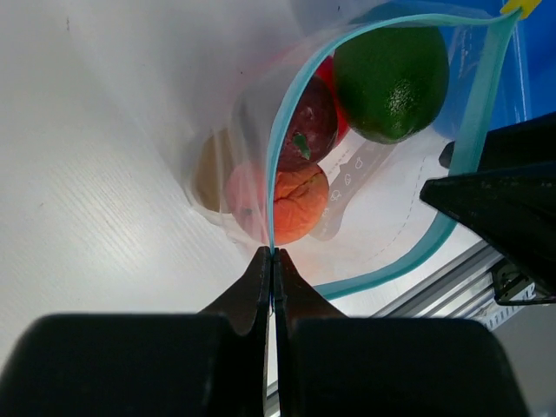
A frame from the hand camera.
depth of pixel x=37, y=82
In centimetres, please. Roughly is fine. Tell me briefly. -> 23 centimeters or so.
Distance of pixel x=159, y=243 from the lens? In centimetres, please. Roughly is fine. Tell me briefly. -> 29 centimeters, roughly.
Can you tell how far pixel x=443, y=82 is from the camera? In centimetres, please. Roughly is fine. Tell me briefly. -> 17 centimeters, roughly.
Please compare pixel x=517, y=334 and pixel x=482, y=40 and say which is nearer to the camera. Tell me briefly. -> pixel x=482, y=40
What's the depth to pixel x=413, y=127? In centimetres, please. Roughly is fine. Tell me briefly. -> 18 centimeters from the camera.
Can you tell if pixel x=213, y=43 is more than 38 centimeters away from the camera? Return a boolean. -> false
